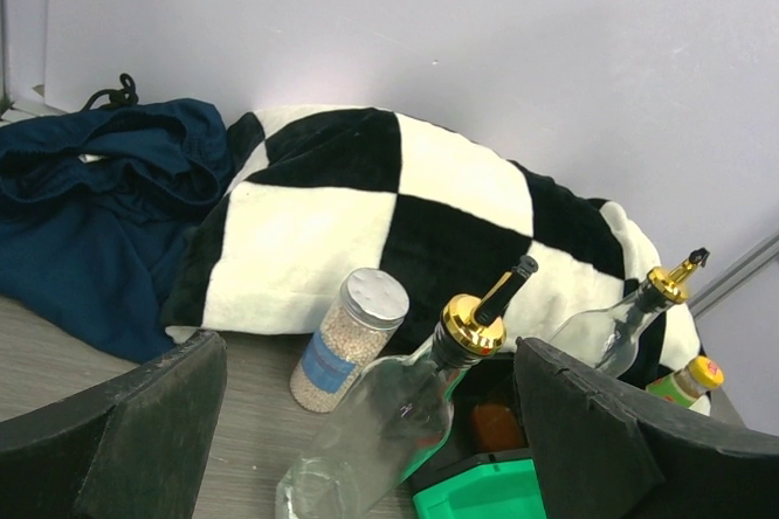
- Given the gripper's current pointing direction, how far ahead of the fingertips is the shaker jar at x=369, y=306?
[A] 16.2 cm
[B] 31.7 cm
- [A] 16.2 cm
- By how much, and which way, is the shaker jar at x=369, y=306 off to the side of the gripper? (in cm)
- left by 0.4 cm
